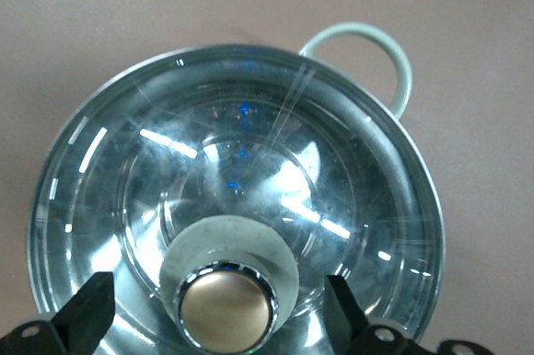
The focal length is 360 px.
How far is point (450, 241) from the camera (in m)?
0.34
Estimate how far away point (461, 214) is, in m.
0.34
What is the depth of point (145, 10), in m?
0.32
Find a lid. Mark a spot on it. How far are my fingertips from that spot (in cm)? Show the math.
Where the fingertips would meet: pixel (219, 293), depth ≈ 16.4 cm
Lid: pixel (259, 135), depth ≈ 28.0 cm
Forward = object depth - fingertip depth = 28.0 - 16.4 = 11.6 cm
Right of the fingertips ≈ 2.4 cm
Down from the fingertips ≈ -8.0 cm
Distance = sqrt(forward^2 + right^2 + down^2) = sqrt(11.6^2 + 2.4^2 + (-8.0)^2) = 14.3 cm
